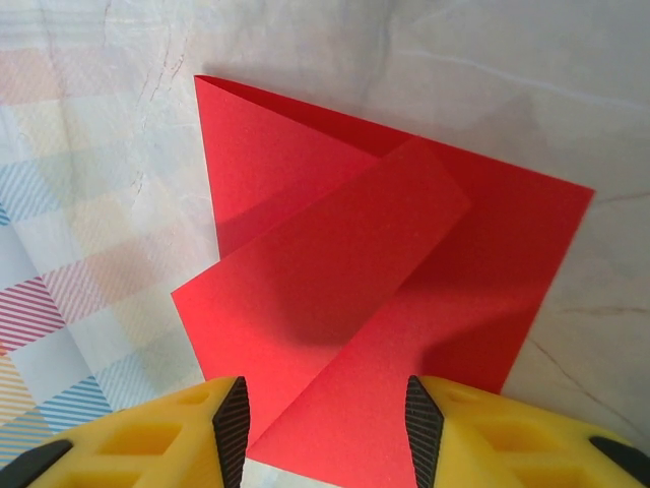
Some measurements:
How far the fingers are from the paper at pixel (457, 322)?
4 cm
